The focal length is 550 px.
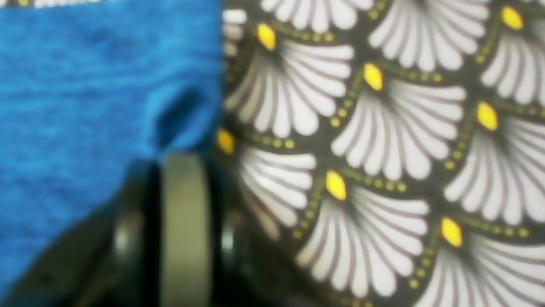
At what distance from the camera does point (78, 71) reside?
0.129 m

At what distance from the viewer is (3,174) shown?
0.119 m

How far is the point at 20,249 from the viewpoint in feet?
0.374

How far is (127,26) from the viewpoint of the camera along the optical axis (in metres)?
0.133

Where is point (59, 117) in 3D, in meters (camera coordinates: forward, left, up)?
(0.126, 0.051, 0.009)

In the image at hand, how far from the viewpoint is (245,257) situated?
94 mm

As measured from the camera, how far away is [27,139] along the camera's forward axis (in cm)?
12.3

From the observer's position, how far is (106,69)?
13.0 cm

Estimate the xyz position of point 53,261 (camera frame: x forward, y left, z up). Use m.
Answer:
(0.085, 0.036, -0.018)

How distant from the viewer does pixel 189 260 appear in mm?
95

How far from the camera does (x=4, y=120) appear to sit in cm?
12.3
